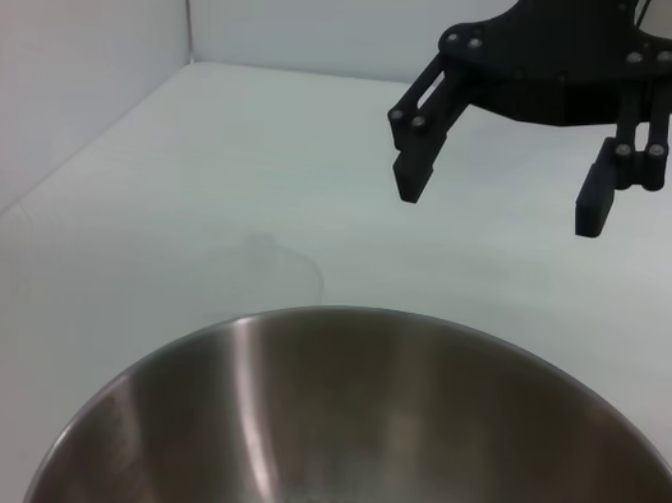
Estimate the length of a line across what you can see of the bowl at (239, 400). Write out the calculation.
True size: about 21.2 cm
Opposite edges: (51, 448), (653, 448)
Apparent size = 653 - 51 = 602 px
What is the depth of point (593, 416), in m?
0.30
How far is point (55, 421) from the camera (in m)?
0.41
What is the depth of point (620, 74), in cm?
28.1
